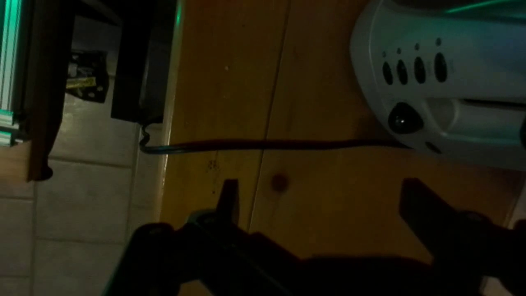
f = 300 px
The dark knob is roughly 23 mm across.
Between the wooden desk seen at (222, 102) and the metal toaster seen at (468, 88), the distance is 170 mm.
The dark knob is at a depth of 215 mm.
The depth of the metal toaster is 164 mm.
